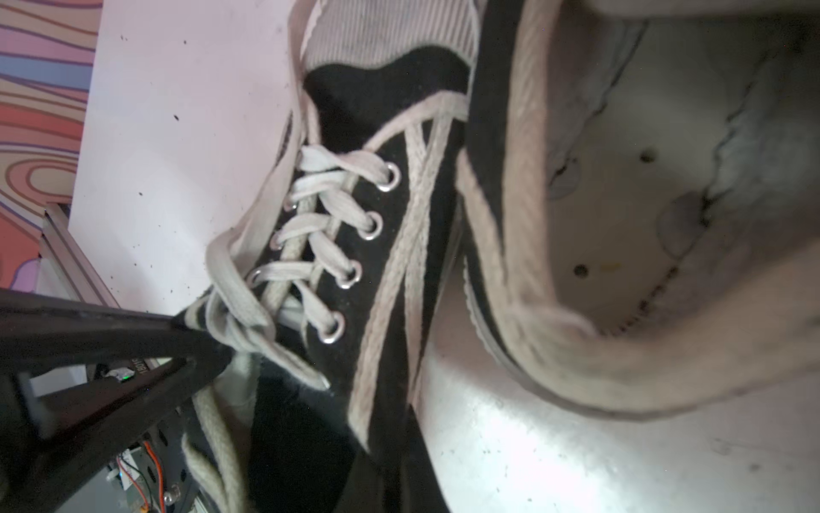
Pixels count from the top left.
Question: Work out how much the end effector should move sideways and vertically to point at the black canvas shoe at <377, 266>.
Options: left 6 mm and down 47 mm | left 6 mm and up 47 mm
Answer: left 6 mm and up 47 mm

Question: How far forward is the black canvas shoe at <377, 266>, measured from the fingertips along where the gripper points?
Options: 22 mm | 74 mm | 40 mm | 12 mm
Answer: 12 mm

